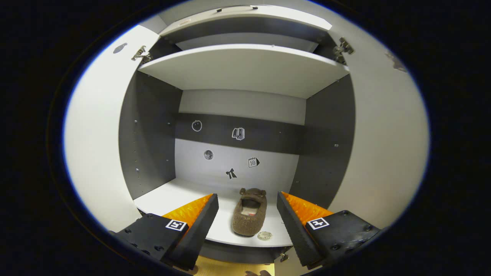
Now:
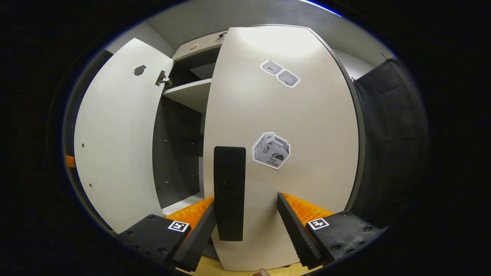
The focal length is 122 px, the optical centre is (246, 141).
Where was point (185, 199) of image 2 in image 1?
[159, 187]
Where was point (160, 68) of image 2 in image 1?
[142, 43]
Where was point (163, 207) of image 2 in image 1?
[135, 198]
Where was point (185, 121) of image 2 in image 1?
[161, 99]
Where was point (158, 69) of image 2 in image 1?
[140, 45]
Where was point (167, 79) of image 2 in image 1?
[146, 53]
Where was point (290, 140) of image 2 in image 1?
moved
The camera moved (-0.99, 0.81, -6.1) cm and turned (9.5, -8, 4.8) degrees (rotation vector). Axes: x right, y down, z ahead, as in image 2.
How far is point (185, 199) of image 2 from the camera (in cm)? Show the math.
Same point in image 1: (159, 187)
Lens distortion: too large to triangulate
Estimated depth ≈ 41.4 cm
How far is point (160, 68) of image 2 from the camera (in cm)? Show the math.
Same point in image 1: (142, 43)
Lens distortion: too large to triangulate
Estimated depth ≈ 25.8 cm
